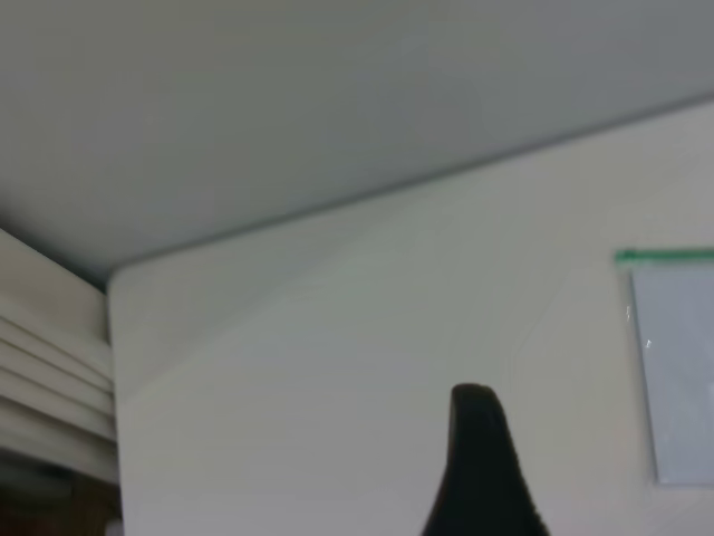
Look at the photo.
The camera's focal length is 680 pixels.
What's the distance to pixel (557, 35) from the camera position? Roughly is fine. Answer in a sentence.
Answer: Relative to the camera, pixel (557, 35) sits at a depth of 64 centimetres.
Who's closer to the camera, pixel (589, 487) or pixel (146, 367)? Answer in a sentence.
Answer: When pixel (589, 487) and pixel (146, 367) are compared by distance to the camera, the closer is pixel (589, 487).
What's the z-distance of pixel (254, 307) from the camera? Roughly is fine. Answer in a sentence.
Answer: The depth of pixel (254, 307) is 78 centimetres.
how far away is pixel (341, 487) from the camera in this shot
Roughly is fine. Answer in a sentence.
Answer: The camera sees pixel (341, 487) at a depth of 69 centimetres.
Along the viewing direction, how far away is pixel (39, 449)? Roughly is fine. Answer in a sentence.
Answer: The camera is separated from pixel (39, 449) by 75 centimetres.
Depth reading at pixel (484, 315)? Roughly is fine. Answer in a sentence.
Answer: Pixel (484, 315) has a depth from the camera of 74 centimetres.
need distance pixel (484, 315) to pixel (557, 35)
Roughly is fine. Answer in a sentence.
Answer: The distance of pixel (484, 315) from pixel (557, 35) is about 29 centimetres.
